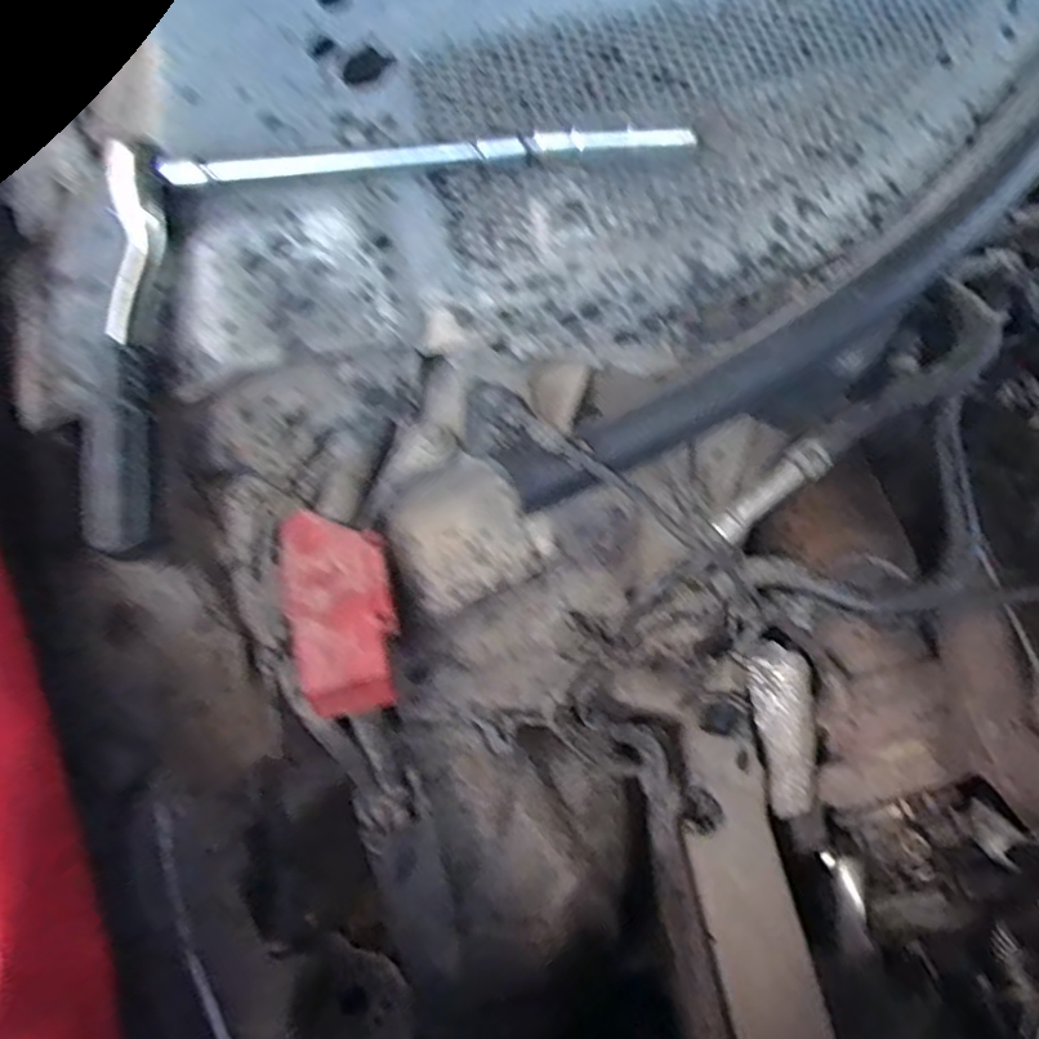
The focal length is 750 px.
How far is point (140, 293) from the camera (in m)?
0.31
